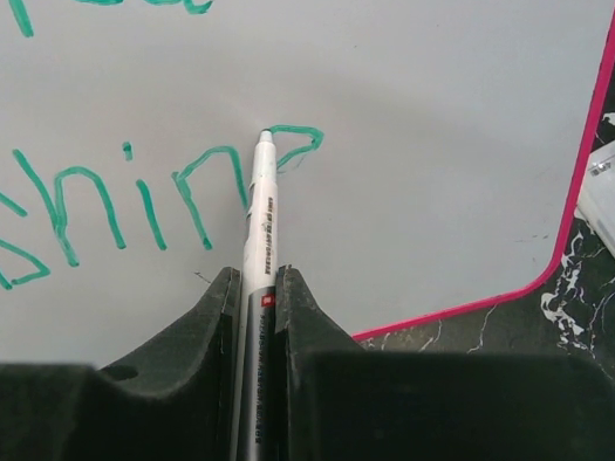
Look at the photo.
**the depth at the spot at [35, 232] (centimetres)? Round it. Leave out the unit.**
19

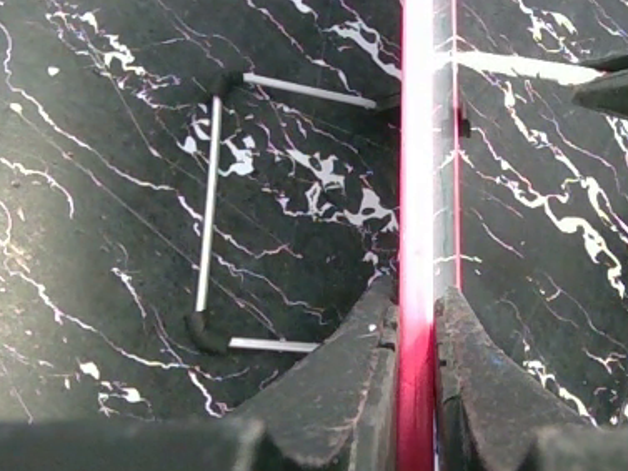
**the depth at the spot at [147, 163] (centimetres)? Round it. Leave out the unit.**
38

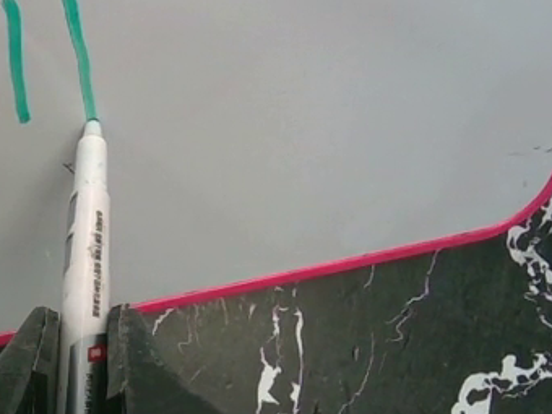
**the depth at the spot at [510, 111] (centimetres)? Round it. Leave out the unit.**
24

